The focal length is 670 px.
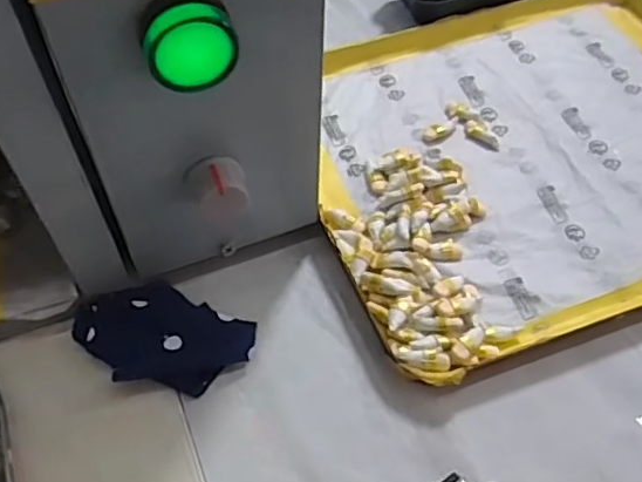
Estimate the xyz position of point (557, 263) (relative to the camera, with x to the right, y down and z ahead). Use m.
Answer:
(0.110, 0.010, 0.318)

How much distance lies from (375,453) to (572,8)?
0.985 ft

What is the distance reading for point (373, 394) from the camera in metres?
0.285

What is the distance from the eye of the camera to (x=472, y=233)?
1.078 feet

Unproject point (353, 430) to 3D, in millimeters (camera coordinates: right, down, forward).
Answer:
(13, 78, 276)

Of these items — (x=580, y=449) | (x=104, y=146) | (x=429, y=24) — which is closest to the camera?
(x=104, y=146)

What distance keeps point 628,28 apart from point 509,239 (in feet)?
0.576

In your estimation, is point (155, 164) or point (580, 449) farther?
point (580, 449)

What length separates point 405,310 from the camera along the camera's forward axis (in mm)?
292

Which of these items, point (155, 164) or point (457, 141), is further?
point (457, 141)

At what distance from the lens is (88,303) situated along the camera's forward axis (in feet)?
0.956

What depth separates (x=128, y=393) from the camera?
284mm

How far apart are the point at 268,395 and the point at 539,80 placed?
0.777 ft

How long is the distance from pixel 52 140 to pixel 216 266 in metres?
0.107

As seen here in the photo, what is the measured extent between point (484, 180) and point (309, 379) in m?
0.140

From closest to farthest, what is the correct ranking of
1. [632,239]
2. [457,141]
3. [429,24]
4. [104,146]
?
[104,146] < [632,239] < [457,141] < [429,24]

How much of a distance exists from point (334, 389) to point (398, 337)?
0.035 m

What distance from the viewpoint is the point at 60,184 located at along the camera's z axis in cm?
23.2

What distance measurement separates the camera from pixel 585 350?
298mm

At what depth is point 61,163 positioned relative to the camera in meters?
0.224

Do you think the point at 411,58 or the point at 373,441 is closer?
the point at 373,441

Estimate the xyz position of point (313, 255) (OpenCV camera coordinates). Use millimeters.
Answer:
(-4, 7, 322)

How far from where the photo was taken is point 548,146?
1.176ft
